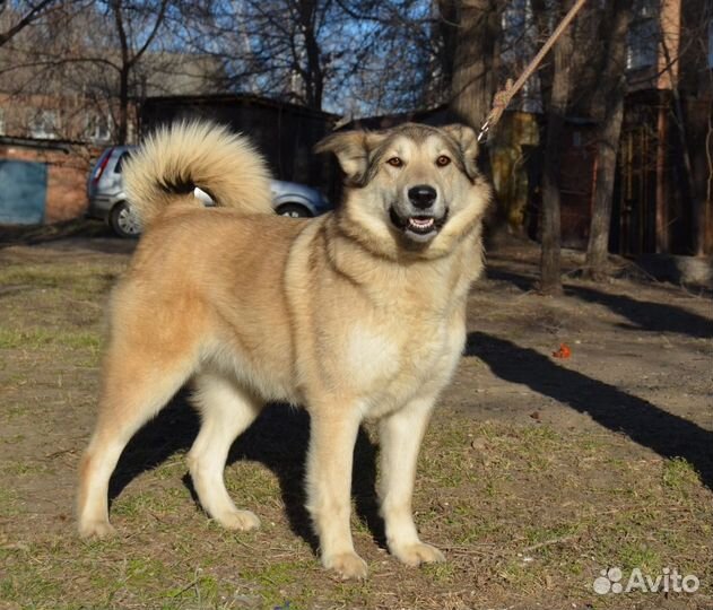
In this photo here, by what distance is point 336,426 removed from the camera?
11.5 feet

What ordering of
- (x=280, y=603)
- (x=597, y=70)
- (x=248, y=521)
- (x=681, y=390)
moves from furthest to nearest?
1. (x=597, y=70)
2. (x=681, y=390)
3. (x=248, y=521)
4. (x=280, y=603)

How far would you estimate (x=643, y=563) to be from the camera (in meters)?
3.53

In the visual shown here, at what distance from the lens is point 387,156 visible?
3.76 meters

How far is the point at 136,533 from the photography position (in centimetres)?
387

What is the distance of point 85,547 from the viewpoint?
365cm

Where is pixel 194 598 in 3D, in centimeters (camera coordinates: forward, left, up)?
(319, 53, -96)

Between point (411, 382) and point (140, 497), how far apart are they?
1.49m

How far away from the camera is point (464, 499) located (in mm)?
4316

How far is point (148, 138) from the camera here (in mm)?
4641

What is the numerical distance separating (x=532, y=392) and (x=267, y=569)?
133 inches

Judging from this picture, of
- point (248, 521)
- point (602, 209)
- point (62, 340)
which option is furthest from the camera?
point (602, 209)

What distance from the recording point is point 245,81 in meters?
27.1

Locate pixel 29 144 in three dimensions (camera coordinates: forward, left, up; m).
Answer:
(28.88, 9.72, 4.79)

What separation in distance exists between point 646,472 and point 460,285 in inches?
62.3

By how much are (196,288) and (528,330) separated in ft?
18.8

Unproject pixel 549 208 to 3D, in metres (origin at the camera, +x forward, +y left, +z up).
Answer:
(11.51, -2.29, 1.15)

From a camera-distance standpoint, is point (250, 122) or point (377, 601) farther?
point (250, 122)

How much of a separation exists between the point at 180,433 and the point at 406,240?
7.80ft

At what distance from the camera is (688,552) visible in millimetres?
3650

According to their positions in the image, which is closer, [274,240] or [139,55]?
[274,240]

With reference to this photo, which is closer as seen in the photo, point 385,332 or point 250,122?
point 385,332

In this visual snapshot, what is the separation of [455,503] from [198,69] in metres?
30.6
